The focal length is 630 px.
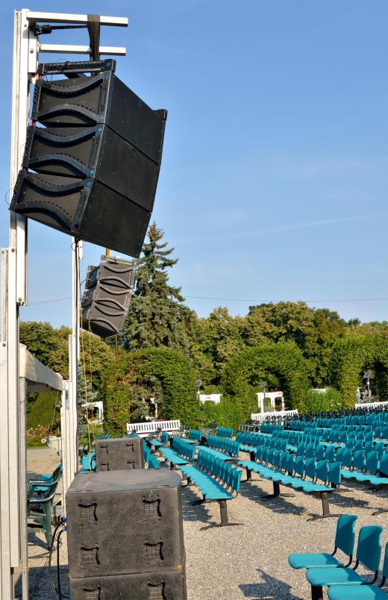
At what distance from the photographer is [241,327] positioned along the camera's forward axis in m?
60.0

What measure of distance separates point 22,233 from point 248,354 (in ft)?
83.0

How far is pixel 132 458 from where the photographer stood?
9.39m

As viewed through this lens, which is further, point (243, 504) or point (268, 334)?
point (268, 334)

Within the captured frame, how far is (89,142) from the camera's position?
189 inches

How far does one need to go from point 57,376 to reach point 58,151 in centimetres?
492

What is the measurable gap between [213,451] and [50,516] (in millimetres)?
7981

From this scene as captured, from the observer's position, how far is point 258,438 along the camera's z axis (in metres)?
17.7

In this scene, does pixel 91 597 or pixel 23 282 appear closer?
pixel 91 597

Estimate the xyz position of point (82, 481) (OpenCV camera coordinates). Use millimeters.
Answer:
(-737, 1200, 4160)

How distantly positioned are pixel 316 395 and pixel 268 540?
23.6 metres

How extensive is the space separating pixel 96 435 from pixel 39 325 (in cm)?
2609

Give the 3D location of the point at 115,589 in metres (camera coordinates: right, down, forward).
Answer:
(-0.45, 1.67, 3.64)

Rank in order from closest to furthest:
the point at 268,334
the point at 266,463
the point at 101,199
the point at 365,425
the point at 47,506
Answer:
the point at 101,199 < the point at 47,506 < the point at 266,463 < the point at 365,425 < the point at 268,334

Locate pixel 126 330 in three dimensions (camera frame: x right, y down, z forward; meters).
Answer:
(-4.66, 2.08, 43.44)

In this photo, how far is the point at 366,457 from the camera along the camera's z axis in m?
11.6

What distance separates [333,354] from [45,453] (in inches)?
624

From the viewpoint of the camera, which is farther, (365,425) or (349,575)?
(365,425)

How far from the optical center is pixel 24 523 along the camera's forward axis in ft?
16.5

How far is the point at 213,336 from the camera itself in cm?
5928

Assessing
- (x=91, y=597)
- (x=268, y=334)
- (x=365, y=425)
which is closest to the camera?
(x=91, y=597)

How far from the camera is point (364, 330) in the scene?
238 ft

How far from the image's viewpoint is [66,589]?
6.49 metres
